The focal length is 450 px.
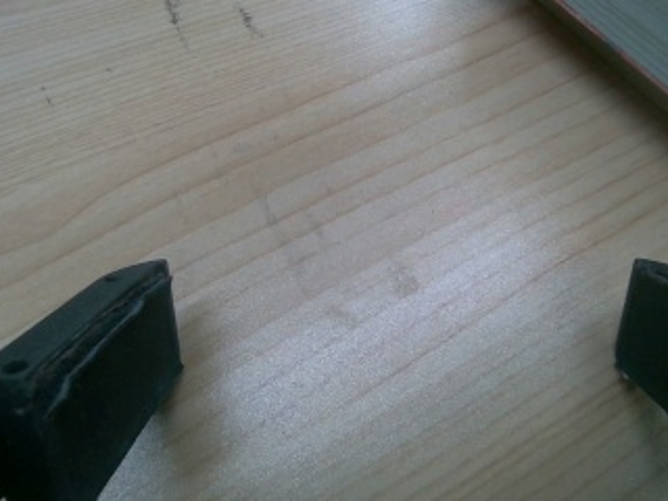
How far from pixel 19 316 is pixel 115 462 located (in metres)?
0.054

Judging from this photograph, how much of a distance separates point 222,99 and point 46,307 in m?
0.070

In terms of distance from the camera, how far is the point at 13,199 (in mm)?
118

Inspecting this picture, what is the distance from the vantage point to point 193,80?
13.4 centimetres

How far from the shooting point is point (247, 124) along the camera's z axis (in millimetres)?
126

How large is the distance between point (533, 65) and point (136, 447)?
14.3 centimetres

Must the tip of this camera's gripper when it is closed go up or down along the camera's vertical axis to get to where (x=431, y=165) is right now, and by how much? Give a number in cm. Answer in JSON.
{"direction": "up", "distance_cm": 3.0}

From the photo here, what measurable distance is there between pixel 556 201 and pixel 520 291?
0.027 m

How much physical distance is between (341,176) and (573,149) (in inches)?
2.47

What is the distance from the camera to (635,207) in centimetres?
11.1

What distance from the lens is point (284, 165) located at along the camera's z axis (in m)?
0.119

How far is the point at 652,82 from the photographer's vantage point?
0.355ft

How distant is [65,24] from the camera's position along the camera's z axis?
5.80 inches

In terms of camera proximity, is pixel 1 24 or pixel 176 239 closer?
pixel 176 239

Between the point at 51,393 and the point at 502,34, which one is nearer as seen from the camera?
the point at 51,393

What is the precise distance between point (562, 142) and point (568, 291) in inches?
1.70

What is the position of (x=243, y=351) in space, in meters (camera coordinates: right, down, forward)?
(-0.020, 0.022, 0.099)

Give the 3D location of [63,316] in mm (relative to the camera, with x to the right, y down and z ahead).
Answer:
(-40, 10, 68)

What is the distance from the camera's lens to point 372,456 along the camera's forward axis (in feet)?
0.291

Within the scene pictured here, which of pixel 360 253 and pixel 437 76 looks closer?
pixel 360 253

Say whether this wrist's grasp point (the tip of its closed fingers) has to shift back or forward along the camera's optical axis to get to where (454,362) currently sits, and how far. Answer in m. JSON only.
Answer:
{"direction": "back", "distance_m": 0.017}

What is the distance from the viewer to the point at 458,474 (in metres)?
0.086

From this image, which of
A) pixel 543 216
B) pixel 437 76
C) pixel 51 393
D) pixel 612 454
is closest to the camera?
pixel 51 393

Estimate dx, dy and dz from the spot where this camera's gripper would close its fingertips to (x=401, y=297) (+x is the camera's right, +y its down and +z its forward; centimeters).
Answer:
(0.2, 0.3, -1.1)

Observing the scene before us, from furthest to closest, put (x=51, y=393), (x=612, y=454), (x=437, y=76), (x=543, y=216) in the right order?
1. (x=437, y=76)
2. (x=543, y=216)
3. (x=612, y=454)
4. (x=51, y=393)

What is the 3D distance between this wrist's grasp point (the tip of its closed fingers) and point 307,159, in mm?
38

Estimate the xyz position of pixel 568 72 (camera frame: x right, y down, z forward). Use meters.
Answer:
(0.070, -0.053, 0.131)
